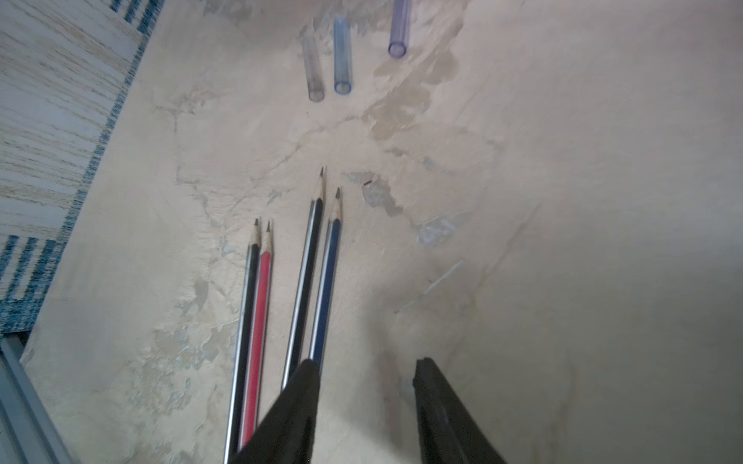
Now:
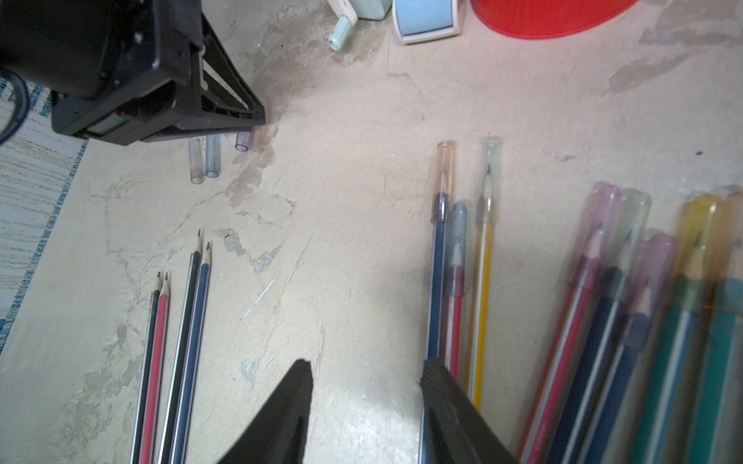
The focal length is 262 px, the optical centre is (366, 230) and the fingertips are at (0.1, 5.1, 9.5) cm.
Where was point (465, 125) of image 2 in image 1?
out of view
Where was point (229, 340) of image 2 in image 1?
[376, 338]
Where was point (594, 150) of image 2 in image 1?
out of view
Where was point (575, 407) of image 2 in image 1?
out of view
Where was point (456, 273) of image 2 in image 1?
out of view
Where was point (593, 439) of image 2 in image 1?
out of view
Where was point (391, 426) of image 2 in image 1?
out of view
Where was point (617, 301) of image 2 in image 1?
out of view
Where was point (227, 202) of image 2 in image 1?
[367, 133]
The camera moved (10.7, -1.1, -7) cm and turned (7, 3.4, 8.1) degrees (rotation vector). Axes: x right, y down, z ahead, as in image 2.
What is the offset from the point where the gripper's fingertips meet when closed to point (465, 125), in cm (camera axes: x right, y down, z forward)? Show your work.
Match in image 1: out of view, so can't triangulate
Estimated depth: about 16.4 cm
Right of the camera: about 6.2 cm
Down from the camera: about -6.1 cm
Offset = (right, down, depth) - fingertips = (6.2, -6.1, 16.4) - (0.1, 5.1, 9.5) = (6.1, -11.2, 6.9) cm
Is that point where the fingertips would close? no
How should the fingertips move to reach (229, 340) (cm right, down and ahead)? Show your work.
Match in image 1: (376, 338)
Lens distortion: small
With the camera's turn undone = (376, 338) rotated by (-7, -3.4, -8.1) degrees = (379, 376)
Shift in x = 379 - 229 = 150 px
Pixels from centre = 379 - 366 = 13 px
Depth = (focal length * move right - pixels from centre * move ahead) / shift = (262 * 10.7 - 13 * (-7)) / 150 = (2803.4 - (-91)) / 150 = 2894.4 / 150 = 19.3 cm
Right of the camera: about -10.1 cm
Down from the camera: about 7.6 cm
Offset = (right, down, depth) - fingertips = (-10.1, 7.6, 19.3) - (0.1, 5.1, 9.5) = (-10.2, 2.5, 9.8) cm
Is that point where the fingertips would close? no
